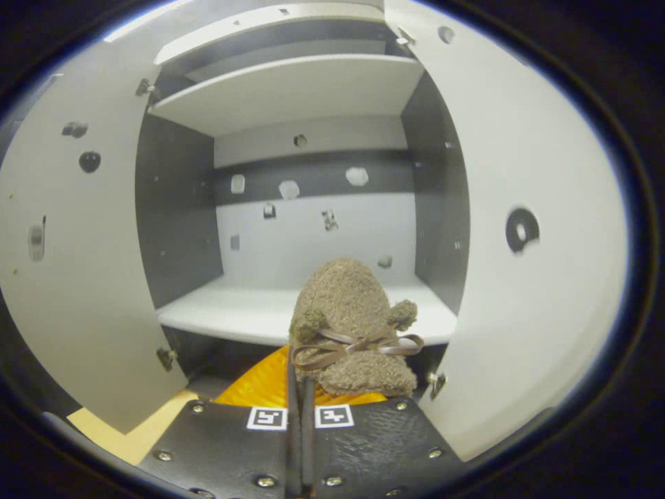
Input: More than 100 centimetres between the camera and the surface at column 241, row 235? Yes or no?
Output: no
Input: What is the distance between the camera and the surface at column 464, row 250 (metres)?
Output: roughly 0.260 metres
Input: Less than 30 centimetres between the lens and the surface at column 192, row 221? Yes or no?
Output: no
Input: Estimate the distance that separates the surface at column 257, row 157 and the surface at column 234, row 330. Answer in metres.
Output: roughly 0.440 metres
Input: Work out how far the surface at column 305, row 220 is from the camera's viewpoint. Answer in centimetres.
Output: roughly 50.9 centimetres
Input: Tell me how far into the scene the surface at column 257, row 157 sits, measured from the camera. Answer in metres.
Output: roughly 0.476 metres
